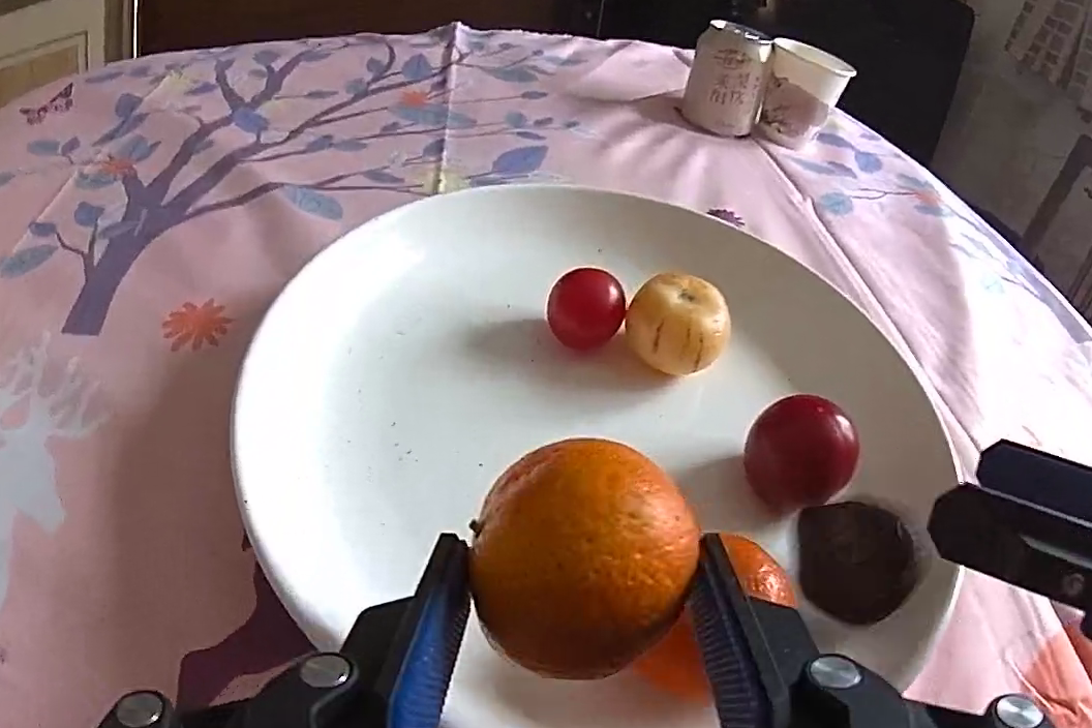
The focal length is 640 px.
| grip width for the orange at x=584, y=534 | 3.9 centimetres |
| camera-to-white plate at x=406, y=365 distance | 23.2 centimetres |
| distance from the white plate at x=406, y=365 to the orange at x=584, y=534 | 14.9 centimetres |
